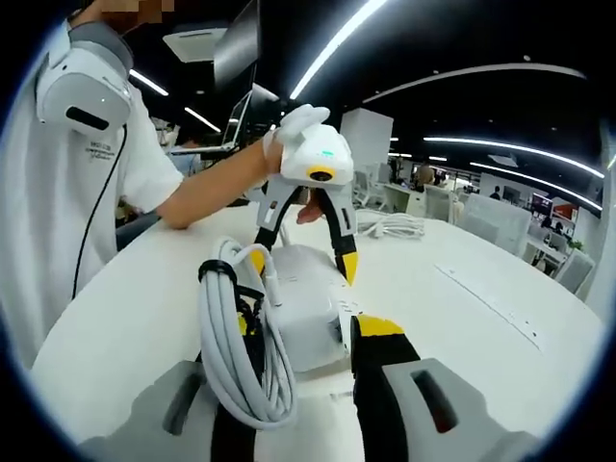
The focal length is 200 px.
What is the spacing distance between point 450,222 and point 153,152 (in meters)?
1.97

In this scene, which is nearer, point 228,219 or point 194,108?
point 228,219

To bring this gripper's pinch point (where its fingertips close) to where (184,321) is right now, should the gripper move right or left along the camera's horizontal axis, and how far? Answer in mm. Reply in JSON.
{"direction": "left", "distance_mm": 126}

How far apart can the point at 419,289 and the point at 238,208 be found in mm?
509

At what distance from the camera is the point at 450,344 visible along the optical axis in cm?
15.2

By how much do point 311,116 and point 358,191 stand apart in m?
3.49

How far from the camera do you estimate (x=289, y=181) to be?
22.8 cm

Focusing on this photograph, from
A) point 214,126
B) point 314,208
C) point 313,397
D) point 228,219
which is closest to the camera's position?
point 313,397

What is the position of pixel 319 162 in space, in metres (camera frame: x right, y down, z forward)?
(0.011, -0.067, 0.188)

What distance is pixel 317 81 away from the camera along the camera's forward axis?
328.9 cm

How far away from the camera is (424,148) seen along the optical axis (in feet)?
14.83

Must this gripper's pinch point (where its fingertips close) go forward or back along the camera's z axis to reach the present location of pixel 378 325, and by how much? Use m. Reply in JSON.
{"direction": "back", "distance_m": 0.038}

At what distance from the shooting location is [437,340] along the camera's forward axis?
0.16m

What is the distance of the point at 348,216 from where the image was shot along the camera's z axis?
25.1 centimetres

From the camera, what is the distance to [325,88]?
3.51 metres

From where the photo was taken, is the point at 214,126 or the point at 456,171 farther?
the point at 214,126

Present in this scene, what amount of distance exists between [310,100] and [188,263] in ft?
16.64

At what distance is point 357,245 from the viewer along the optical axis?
0.41 meters

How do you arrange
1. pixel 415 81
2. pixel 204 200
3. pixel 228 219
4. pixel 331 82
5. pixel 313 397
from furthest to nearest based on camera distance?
pixel 331 82, pixel 415 81, pixel 228 219, pixel 204 200, pixel 313 397

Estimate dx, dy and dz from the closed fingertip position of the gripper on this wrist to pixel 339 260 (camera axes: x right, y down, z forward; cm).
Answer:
(2.8, -2.0, 11.9)

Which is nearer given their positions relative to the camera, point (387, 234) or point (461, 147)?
point (387, 234)

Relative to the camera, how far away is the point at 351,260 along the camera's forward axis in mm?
243

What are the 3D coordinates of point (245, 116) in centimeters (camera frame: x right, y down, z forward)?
(-24.4, -45.6, 69.1)

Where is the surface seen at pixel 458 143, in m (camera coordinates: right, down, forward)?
(3.742, -2.173, 3.650)

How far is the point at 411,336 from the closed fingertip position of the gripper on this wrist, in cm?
11.7

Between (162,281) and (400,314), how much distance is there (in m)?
0.29

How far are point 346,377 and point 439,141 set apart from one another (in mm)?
5743
